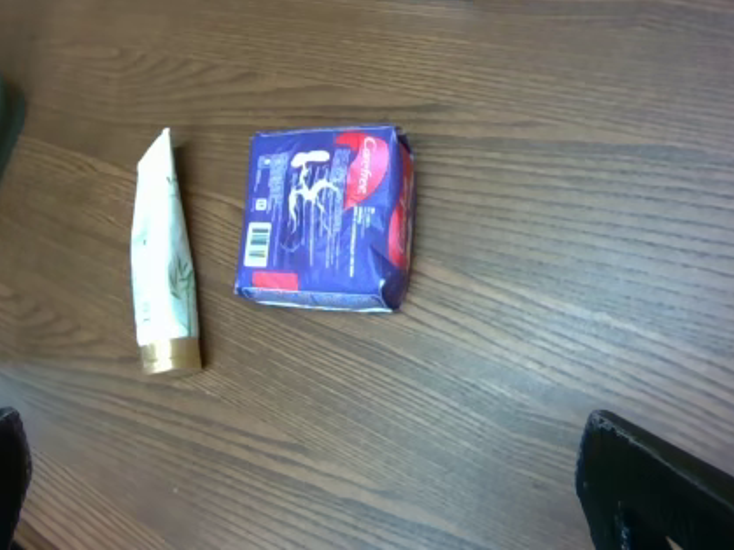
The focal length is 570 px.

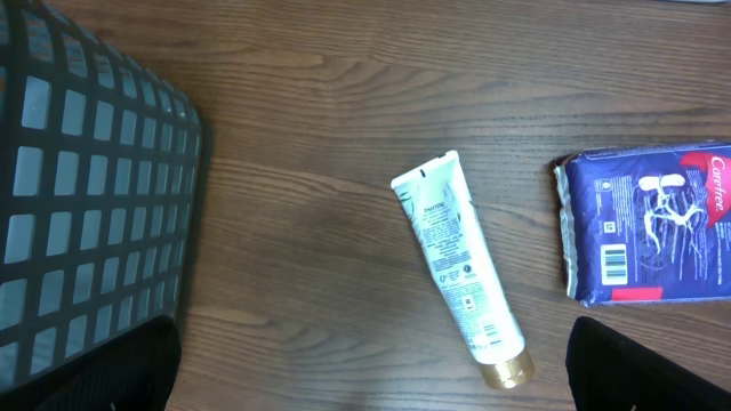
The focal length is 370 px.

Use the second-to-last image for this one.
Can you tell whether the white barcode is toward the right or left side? Left
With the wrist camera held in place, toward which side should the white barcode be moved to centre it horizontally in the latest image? Left
